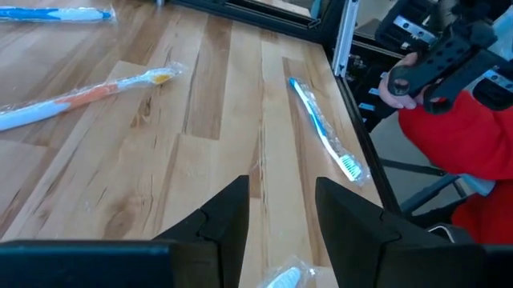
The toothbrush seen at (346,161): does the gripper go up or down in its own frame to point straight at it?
down
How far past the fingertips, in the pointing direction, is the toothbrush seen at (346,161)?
17 centimeters
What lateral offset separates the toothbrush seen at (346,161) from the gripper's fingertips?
9 centimeters to the right
